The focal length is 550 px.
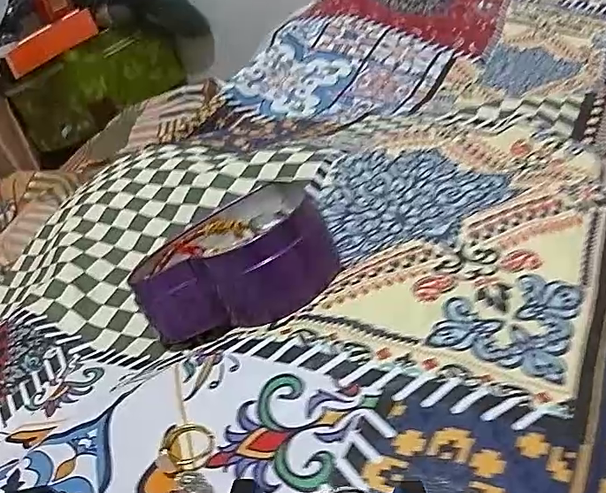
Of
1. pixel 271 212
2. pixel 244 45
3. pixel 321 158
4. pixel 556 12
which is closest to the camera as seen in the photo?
pixel 271 212

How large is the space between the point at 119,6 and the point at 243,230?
153.6cm

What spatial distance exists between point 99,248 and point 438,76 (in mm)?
401

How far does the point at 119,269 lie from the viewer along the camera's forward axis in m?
0.335

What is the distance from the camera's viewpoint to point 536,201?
23.4 centimetres

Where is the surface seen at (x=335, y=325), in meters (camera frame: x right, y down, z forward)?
(0.012, 0.029, 0.200)

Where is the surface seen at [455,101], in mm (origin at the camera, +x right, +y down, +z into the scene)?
(151, -152, 531)

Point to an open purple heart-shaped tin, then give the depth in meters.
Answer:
(236,280), 0.218 meters

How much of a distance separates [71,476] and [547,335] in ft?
0.596

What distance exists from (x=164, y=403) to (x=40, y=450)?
5.6 cm

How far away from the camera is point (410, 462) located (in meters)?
0.148

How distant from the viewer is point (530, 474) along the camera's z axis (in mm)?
136

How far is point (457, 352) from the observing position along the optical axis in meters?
0.180

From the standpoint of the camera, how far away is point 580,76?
544 mm

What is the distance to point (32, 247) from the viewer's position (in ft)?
1.310

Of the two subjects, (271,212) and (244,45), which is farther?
(244,45)

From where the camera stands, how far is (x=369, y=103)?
53.8 centimetres

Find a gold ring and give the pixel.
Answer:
[189, 445]

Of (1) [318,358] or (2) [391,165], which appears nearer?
(1) [318,358]
